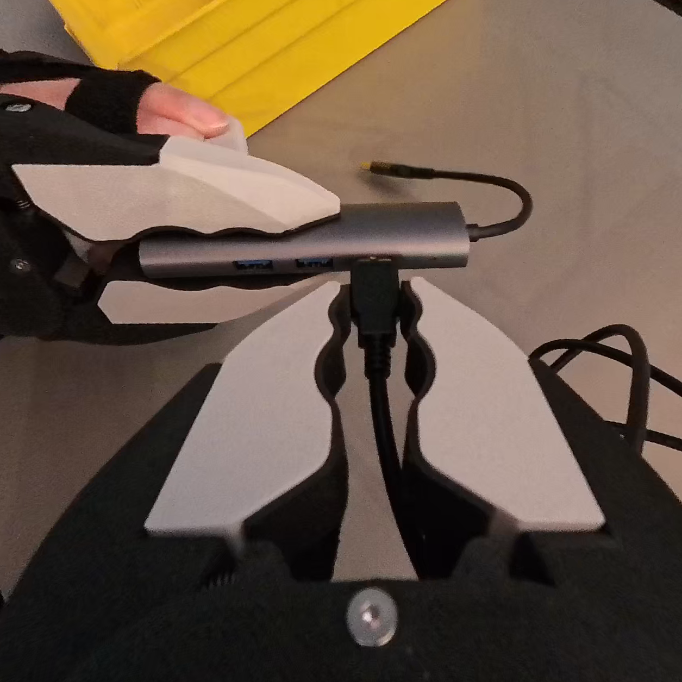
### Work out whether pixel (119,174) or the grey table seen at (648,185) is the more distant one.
The grey table seen at (648,185) is further.

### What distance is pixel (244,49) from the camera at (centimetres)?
That's 25.7 centimetres.

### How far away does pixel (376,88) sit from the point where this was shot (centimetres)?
Somewhere near 31.5 centimetres.

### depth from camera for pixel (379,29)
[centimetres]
It's roughly 30.5 centimetres from the lens.

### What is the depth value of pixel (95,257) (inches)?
6.9 inches, roughly.

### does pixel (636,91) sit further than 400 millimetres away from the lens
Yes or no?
No

